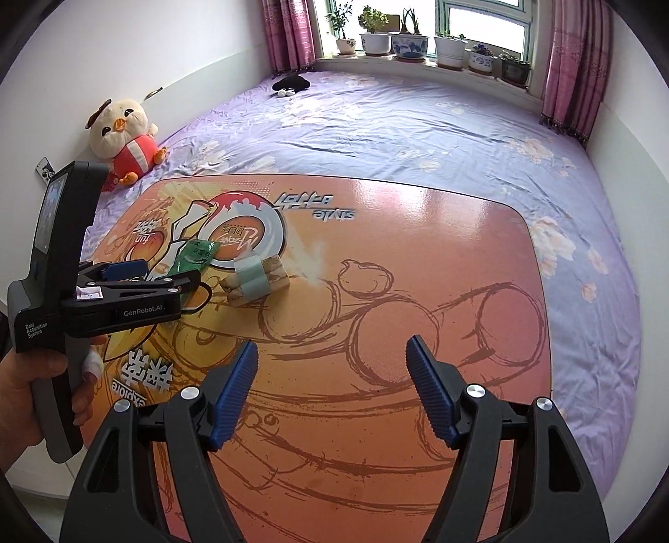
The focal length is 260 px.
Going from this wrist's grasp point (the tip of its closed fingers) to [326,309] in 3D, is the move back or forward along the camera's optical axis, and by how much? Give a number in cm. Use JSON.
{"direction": "forward", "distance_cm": 5.4}

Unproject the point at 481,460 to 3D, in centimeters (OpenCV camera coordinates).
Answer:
(3.6, 4.6, 4.3)

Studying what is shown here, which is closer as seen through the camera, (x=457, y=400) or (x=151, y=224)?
(x=457, y=400)

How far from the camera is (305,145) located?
83.1 cm

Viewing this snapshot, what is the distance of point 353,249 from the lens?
21.3cm

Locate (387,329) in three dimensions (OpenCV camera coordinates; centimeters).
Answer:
(3.6, 3.6, 16.9)

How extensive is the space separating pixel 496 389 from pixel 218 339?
200 millimetres

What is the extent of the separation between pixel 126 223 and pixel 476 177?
873 millimetres

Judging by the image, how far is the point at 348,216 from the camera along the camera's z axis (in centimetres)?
23.9

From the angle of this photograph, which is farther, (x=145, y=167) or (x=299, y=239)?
(x=145, y=167)

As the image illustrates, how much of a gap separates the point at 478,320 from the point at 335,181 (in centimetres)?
20.6

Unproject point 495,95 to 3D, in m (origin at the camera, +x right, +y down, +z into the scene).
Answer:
(0.912, -1.023, 0.973)

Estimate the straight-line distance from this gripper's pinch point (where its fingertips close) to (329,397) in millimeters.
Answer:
42

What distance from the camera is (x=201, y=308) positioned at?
0.194 metres

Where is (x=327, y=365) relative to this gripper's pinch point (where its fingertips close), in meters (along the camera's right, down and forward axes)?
(-0.006, 0.021, 0.029)

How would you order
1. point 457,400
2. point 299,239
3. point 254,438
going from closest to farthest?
point 457,400 → point 254,438 → point 299,239

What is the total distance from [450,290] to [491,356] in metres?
0.058

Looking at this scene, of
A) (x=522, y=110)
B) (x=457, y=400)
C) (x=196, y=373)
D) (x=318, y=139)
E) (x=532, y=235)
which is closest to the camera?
(x=457, y=400)

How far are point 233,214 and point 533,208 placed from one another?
77.3 cm

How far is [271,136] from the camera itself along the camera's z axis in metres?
0.912

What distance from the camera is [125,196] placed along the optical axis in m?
0.805

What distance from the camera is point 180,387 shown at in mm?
154

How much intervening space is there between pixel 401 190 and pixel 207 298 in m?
0.217

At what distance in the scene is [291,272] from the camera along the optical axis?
0.206 meters

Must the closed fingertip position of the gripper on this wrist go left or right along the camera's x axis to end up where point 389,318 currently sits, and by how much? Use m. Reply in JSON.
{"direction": "right", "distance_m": 0.037}

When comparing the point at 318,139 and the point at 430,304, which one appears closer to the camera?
the point at 430,304

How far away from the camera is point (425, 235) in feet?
0.705
